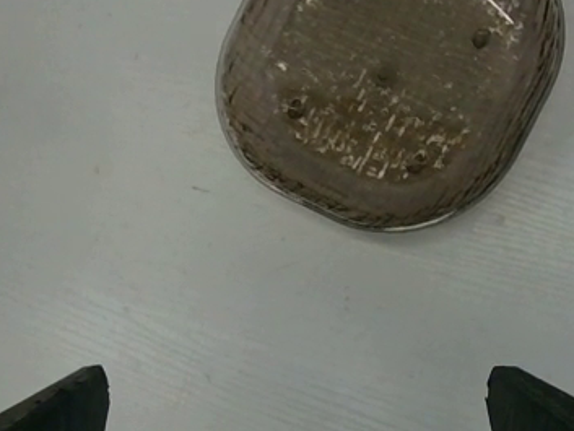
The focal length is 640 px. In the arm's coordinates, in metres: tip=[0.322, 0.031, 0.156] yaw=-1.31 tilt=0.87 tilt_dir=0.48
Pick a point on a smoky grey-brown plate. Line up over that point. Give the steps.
Smoky grey-brown plate: at (391, 57)
Going straight down, the gripper lands at: (383, 334)
Offset right in the image ~ 0.007 m
Offset up in the image ~ 0.127 m
Image right, in the arm's axes = (cos(yaw), sin(yaw)) = (cos(-1.31), sin(-1.31)) = (0.258, -0.966)
Image up, in the arm's axes = (-sin(yaw), cos(yaw)) = (0.966, 0.258)
Move = offset right * image right + offset up * image up = 0.007 * (0.258, -0.966) + 0.127 * (0.966, 0.258) = (0.124, 0.026) m
Goal = tip + move = (0.322, 0.031) + (0.124, 0.026) = (0.446, 0.057) m
Distance to move = sqrt(0.124**2 + 0.026**2) = 0.127 m
Lined up before moving (within 0.02 m)? 0.127 >= 0.02, so no
